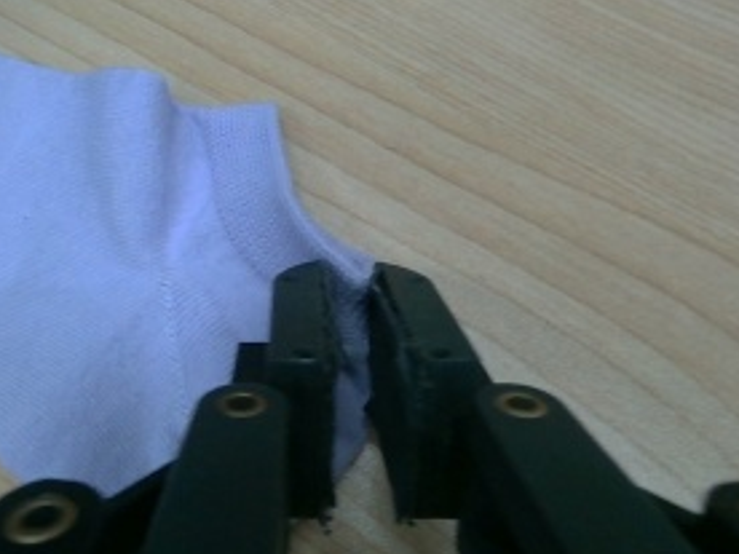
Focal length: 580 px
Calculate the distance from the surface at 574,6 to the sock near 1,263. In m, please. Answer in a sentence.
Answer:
The distance of the surface at 574,6 from the sock near 1,263 is about 0.143 m.
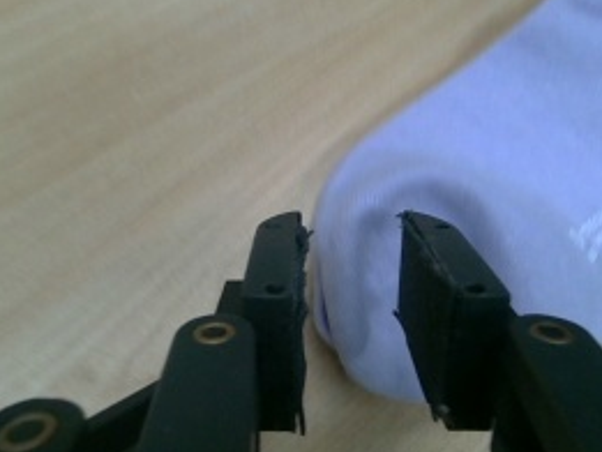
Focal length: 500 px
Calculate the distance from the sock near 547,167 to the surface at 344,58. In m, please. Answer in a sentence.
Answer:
The distance of the sock near 547,167 from the surface at 344,58 is about 0.068 m.
